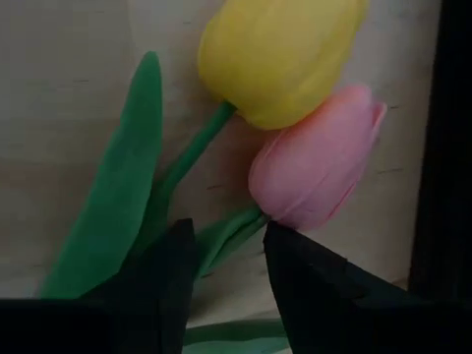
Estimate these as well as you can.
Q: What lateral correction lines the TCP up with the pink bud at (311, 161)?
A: 20 millimeters right
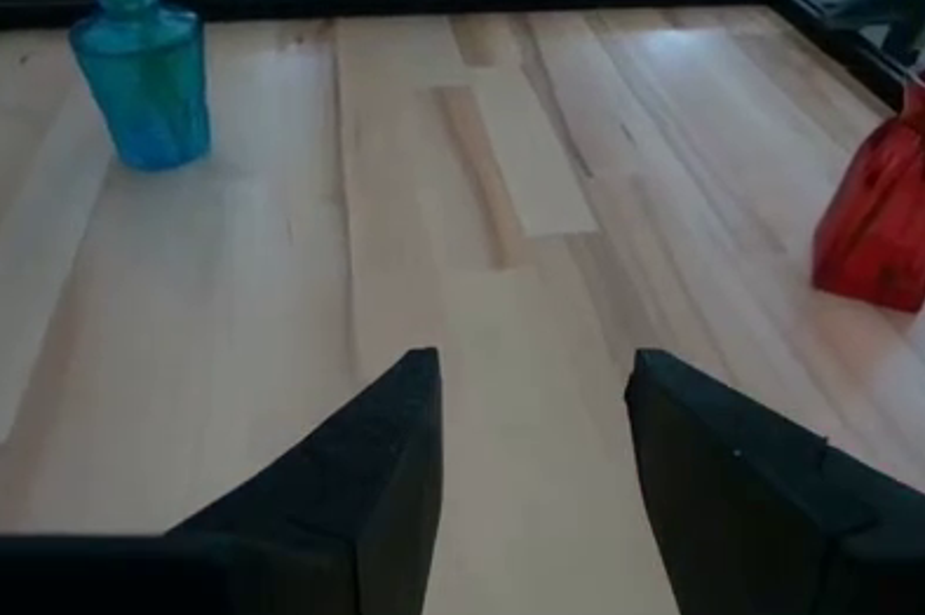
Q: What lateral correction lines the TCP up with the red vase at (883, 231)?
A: 186 millimeters right
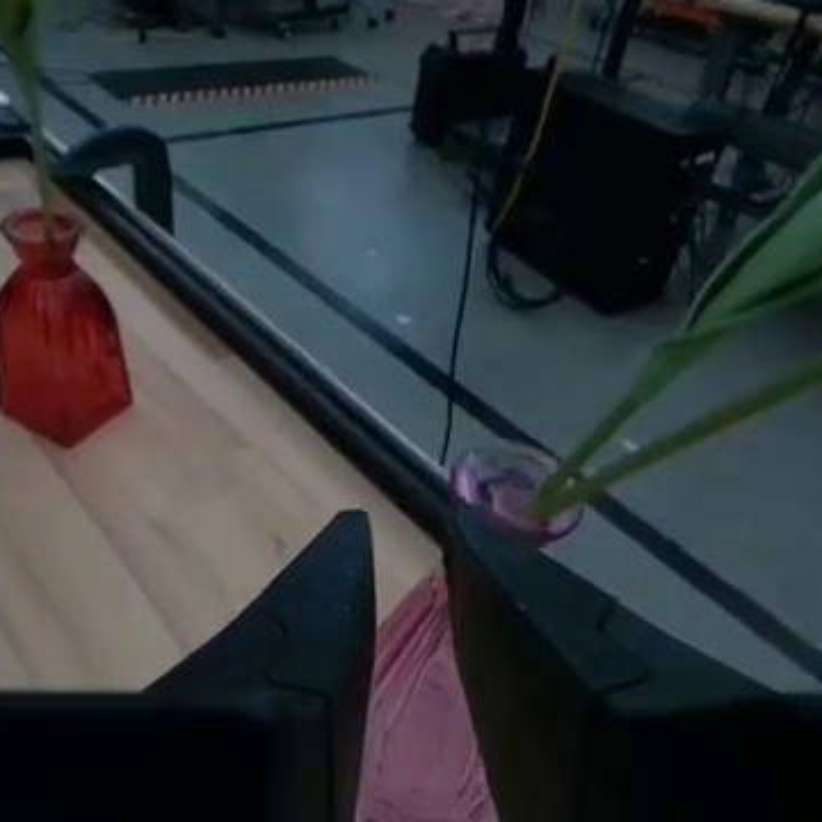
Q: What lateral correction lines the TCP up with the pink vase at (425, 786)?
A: 18 millimeters right
